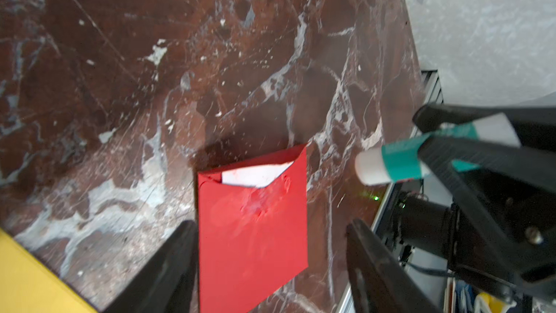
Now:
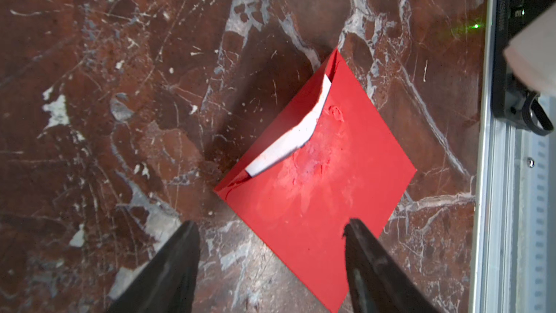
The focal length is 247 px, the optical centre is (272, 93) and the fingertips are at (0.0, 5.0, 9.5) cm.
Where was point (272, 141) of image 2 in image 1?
[245, 170]
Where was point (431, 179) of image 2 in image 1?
[312, 283]
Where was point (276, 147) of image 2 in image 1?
[245, 176]
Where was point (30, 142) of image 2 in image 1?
[131, 57]
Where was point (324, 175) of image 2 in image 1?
[259, 219]
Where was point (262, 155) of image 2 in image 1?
[235, 174]
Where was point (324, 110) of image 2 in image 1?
[281, 176]
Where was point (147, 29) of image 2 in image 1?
[227, 53]
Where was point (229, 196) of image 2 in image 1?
[203, 185]
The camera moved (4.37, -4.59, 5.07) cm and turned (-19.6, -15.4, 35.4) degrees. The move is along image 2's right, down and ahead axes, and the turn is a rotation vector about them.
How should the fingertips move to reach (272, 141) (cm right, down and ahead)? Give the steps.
In image 1: (245, 170)
Lens distortion: small
Without the rotation = (245, 170) rotated by (19.6, 15.4, -35.4) degrees = (332, 70)
Shift in y = 70 - 141 = -71 px
Pixels from centre = 70 - 93 = -23 px
Depth = (focal length * move down - pixels from centre * move ahead) / shift = (247 * (-4.59) - (-23) * 5.07) / (-71) = (-1133.73 - (-116.61)) / (-71) = -1017.12 / (-71) = 14.3 cm
Right of the camera ≈ 0.0 cm
Down from the camera ≈ 2.6 cm
From the fingertips = (right, down, depth) - fingertips = (0.0, 2.6, 14.3) - (0.0, 5.0, 9.5) = (0.0, -2.4, 4.8) cm
If I closed now, would that point be between the fingertips? no
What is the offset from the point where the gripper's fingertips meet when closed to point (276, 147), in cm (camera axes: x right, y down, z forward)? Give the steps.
In image 1: (245, 176)
Lens distortion: small
Without the rotation = (245, 176) rotated by (19.6, 15.4, -35.4) degrees = (335, 74)
Shift in y = 74 - 147 = -73 px
Pixels from centre = 74 - 93 = -19 px
Depth = (focal length * move down - pixels from centre * move ahead) / shift = (247 * (-4.59) - (-19) * 5.07) / (-73) = (-1133.73 - (-96.33)) / (-73) = -1037.4 / (-73) = 14.2 cm
Right of the camera ≈ 0.2 cm
Down from the camera ≈ 2.9 cm
From the fingertips = (right, down, depth) - fingertips = (0.2, 2.9, 14.2) - (0.0, 5.0, 9.5) = (0.2, -2.1, 4.7) cm
If I closed now, would that point be between the fingertips? no
